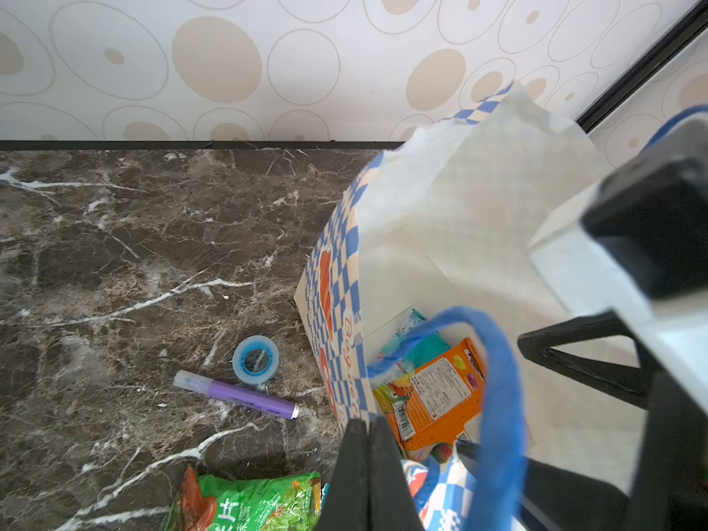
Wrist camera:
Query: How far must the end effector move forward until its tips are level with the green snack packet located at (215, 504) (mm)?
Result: 82 mm in the pointing direction.
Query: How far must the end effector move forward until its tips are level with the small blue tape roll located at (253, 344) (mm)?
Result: 200 mm in the pointing direction.
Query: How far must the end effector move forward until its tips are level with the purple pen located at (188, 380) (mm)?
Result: 166 mm in the pointing direction.
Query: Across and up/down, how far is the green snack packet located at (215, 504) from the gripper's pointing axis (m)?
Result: Go 0.134 m left and 0.207 m down.
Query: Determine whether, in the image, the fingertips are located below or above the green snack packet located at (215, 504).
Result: The fingertips appear above the green snack packet located at (215, 504) in the image.
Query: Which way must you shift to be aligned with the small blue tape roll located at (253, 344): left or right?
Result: That's left.
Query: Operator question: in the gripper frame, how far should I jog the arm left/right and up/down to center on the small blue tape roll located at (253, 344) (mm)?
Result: Move 129 mm left and 139 mm down.
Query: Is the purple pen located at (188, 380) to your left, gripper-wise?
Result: yes
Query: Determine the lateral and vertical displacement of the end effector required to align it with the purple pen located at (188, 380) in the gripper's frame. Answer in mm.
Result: The gripper should go 189 mm left and 156 mm down.
